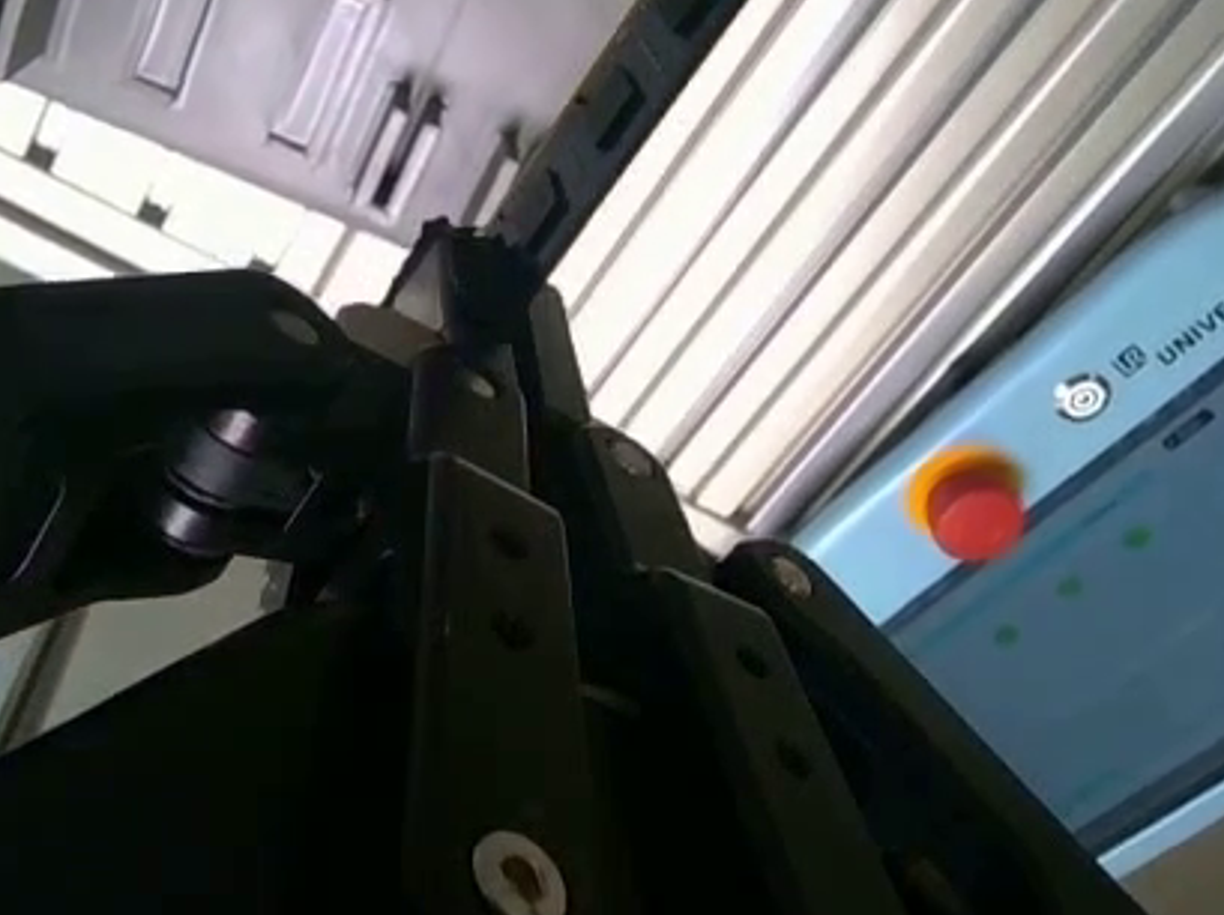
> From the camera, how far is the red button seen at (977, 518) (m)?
0.38 metres
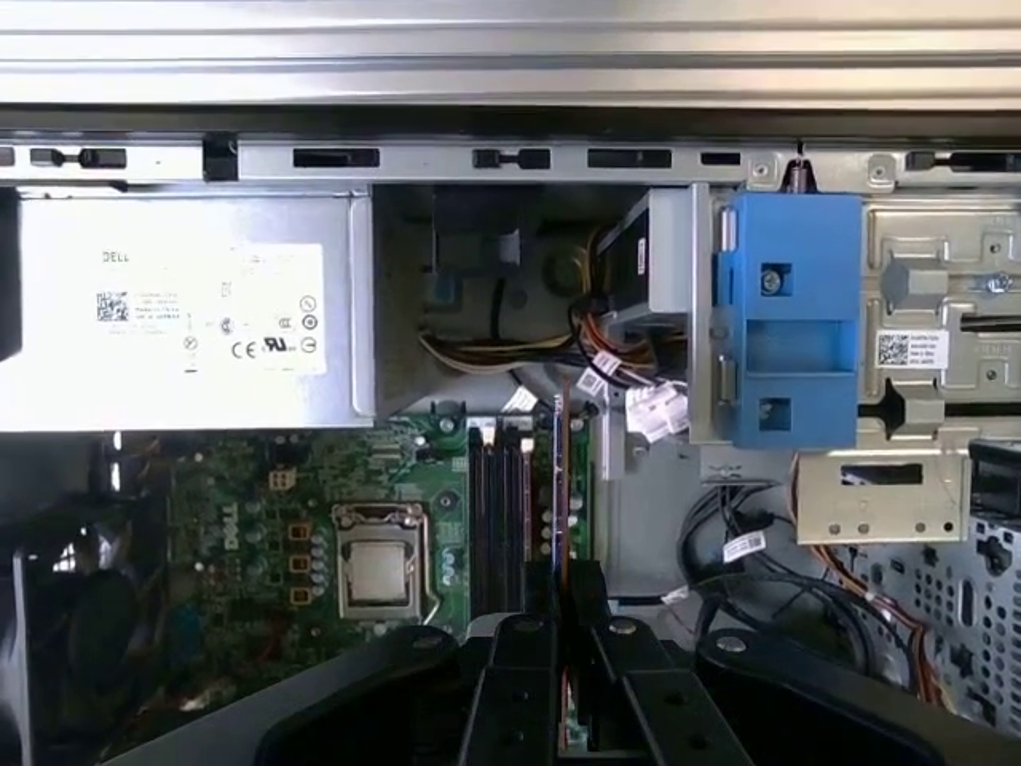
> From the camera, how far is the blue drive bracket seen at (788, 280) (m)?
0.20 metres
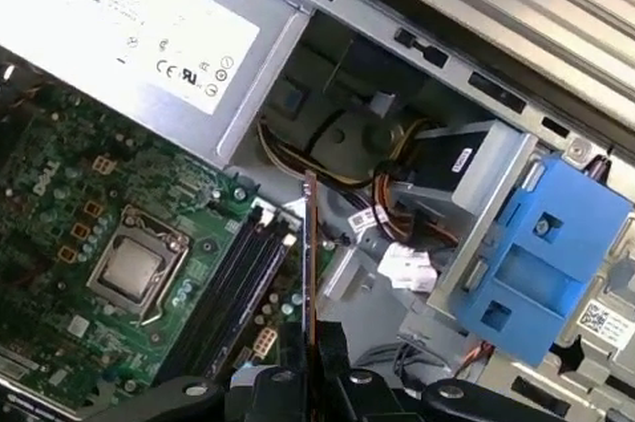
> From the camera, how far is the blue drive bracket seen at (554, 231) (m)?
0.22 metres
